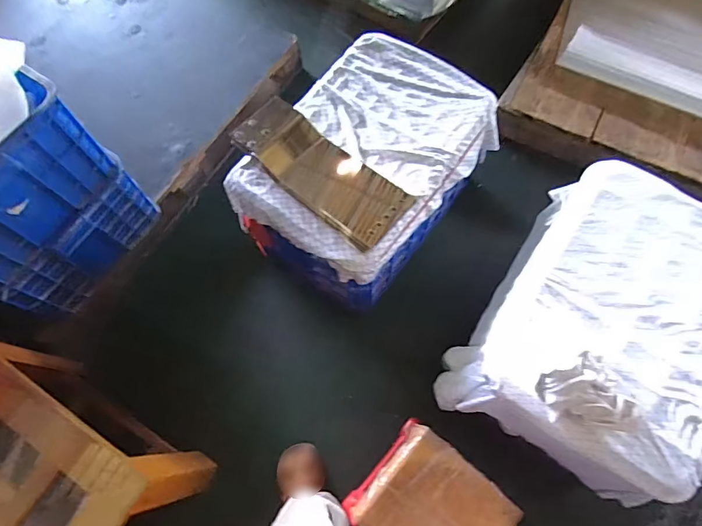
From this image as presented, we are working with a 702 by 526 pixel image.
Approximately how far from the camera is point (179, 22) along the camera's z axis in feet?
5.131

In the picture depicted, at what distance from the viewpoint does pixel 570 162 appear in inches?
54.32

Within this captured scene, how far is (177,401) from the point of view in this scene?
1.287m

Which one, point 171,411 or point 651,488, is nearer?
point 651,488

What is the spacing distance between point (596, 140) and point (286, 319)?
1.060m

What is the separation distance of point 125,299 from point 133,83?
0.680 meters

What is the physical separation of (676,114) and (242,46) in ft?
4.564

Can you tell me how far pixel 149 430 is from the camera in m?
1.237

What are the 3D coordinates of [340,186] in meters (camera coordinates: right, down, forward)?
(-0.022, -0.167, 0.979)

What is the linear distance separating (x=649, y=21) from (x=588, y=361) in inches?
55.73

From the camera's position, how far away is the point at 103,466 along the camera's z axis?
0.761 metres

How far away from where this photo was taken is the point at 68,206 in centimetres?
98.0

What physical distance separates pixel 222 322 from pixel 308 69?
3.042 ft

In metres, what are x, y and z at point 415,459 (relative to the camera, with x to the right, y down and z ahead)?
(0.131, 0.402, 0.917)

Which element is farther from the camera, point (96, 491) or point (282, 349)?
point (282, 349)

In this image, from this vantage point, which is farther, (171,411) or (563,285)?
(171,411)

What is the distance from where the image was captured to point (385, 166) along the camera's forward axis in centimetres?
104.5

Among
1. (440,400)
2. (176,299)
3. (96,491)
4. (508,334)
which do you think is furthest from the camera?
(176,299)

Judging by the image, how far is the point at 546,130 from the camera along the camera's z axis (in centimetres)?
135.7

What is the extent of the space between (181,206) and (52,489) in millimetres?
843

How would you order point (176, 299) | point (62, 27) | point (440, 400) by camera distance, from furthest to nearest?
1. point (62, 27)
2. point (176, 299)
3. point (440, 400)

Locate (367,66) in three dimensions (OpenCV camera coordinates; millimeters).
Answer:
(40, -496, 1134)

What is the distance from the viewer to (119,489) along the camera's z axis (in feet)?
2.398
